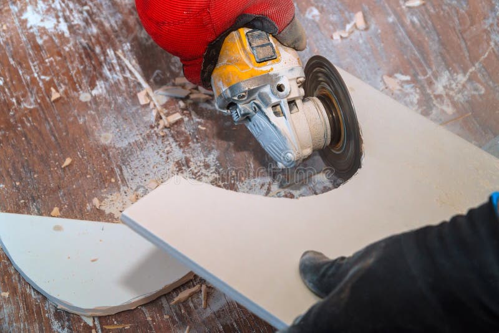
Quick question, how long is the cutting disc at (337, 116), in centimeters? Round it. It measures roughly 12cm.
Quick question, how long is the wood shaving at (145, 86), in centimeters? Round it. It measures roughly 9cm.
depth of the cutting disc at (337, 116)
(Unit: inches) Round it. Estimated at 20in.
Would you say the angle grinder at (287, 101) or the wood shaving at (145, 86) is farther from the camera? It's the wood shaving.
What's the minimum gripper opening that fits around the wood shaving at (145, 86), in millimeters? I'd say 6mm.
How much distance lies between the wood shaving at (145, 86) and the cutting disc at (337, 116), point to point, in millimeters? Approximately 219mm.
